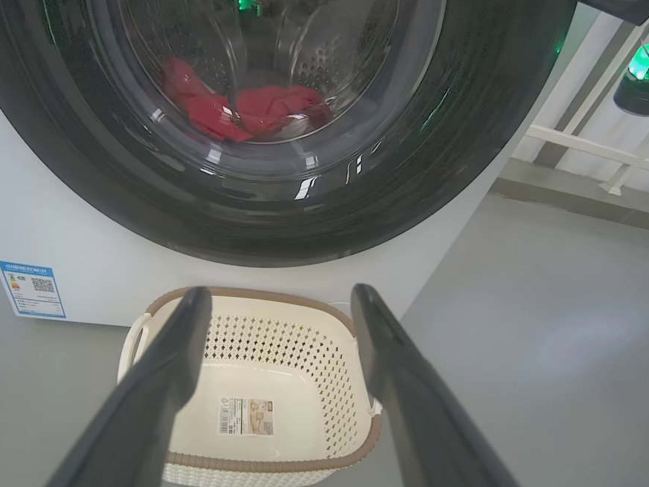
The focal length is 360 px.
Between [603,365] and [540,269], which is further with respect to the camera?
[540,269]

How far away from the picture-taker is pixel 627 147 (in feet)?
4.763

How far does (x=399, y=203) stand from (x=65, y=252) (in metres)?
0.407

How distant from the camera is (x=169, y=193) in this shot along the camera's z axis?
1.207 ft

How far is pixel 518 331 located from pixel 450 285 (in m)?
0.188

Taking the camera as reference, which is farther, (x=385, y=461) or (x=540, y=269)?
(x=540, y=269)

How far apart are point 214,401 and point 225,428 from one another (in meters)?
0.041

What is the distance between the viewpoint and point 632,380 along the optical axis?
3.048ft

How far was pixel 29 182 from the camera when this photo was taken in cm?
35.0

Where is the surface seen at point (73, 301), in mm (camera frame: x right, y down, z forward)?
(-354, 82, 467)

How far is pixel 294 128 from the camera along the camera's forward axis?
410 millimetres

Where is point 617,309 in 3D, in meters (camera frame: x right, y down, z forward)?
(0.889, 0.202, 1.163)

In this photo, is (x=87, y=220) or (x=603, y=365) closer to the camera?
(x=87, y=220)

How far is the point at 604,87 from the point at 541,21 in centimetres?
129.6

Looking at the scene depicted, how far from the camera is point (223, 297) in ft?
1.586

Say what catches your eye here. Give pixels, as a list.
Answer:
- clothes (250, 111)

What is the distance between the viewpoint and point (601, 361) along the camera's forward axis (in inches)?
37.51

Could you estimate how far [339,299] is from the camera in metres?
0.512
